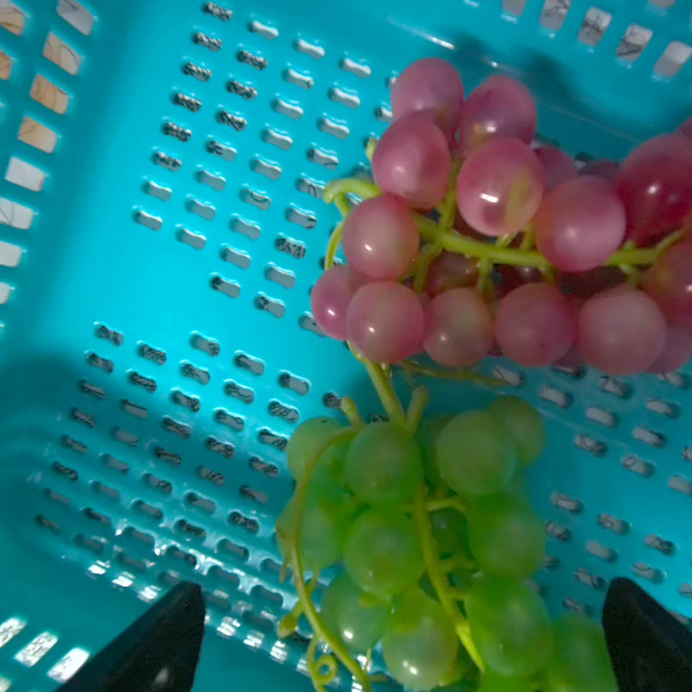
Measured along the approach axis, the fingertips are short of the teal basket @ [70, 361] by 6 centimetres.
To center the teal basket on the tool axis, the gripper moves 11 centimetres left and 3 centimetres up.
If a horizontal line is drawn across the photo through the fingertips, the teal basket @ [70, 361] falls above it.
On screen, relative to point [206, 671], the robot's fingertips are higher.
